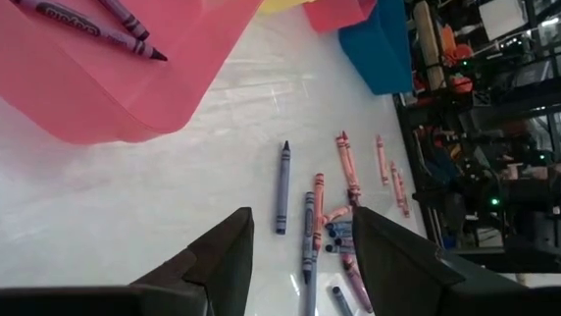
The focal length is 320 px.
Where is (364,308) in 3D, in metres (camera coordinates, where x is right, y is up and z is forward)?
(0.109, -0.196, 0.408)

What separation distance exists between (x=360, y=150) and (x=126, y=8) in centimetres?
41.9

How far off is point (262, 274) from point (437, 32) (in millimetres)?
2847

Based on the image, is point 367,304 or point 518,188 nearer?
point 367,304

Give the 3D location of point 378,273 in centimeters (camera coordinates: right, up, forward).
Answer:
(2.6, -3.1, 8.4)

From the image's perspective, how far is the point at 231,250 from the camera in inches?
2.92

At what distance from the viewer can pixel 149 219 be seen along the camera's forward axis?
18.5cm

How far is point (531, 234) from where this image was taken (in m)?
0.544

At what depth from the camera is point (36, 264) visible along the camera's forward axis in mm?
134

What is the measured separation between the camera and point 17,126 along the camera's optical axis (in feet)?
0.454

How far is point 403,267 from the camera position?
0.071 metres

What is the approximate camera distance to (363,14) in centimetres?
45.4

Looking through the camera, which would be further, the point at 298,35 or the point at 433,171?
the point at 433,171

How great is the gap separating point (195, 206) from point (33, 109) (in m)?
0.109

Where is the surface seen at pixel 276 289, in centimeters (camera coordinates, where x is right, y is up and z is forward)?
(-0.4, -11.4, 27.2)

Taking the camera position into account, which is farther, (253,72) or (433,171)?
(433,171)

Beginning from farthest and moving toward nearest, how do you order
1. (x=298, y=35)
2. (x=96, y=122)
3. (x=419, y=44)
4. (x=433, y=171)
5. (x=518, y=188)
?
(x=419, y=44)
(x=433, y=171)
(x=518, y=188)
(x=298, y=35)
(x=96, y=122)

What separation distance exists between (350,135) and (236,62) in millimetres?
267

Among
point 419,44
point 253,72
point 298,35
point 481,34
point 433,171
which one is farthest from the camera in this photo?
point 481,34

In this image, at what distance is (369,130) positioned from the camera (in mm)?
592

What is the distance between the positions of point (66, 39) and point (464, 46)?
13.149 feet

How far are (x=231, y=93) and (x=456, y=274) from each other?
0.238m

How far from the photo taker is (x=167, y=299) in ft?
0.139
